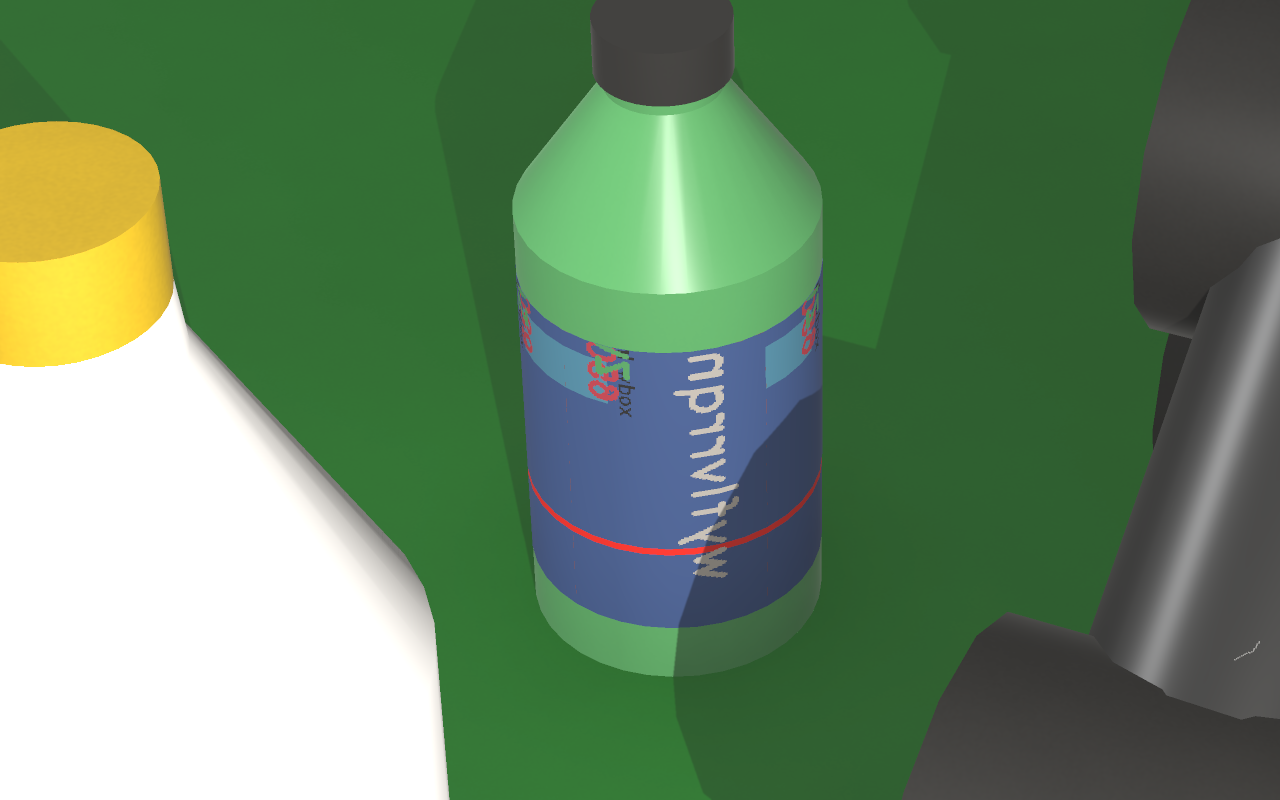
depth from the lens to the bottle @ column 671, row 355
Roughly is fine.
775 millimeters
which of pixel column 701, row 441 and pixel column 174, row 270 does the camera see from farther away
pixel column 174, row 270
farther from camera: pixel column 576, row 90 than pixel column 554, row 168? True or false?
true
